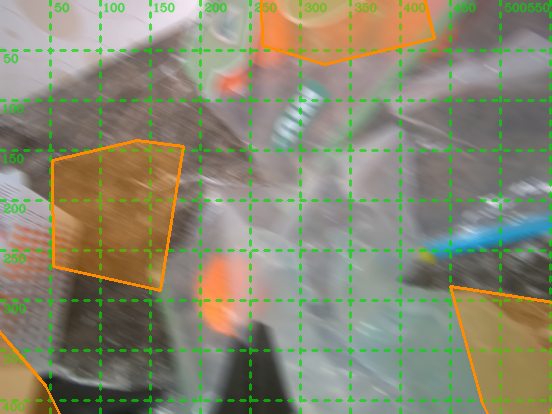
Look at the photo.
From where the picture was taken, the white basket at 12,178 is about 268mm away.
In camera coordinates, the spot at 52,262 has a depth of 290mm.
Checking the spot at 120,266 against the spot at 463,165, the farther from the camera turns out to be the spot at 120,266.
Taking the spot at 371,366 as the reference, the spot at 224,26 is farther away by 65mm.
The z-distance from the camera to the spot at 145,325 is 273mm.
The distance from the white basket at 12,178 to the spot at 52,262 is 113mm.
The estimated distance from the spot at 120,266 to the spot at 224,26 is 325mm.
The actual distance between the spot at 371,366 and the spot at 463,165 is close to 194mm.
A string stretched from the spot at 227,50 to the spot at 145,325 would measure 330mm.
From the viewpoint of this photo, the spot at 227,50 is 273mm away.
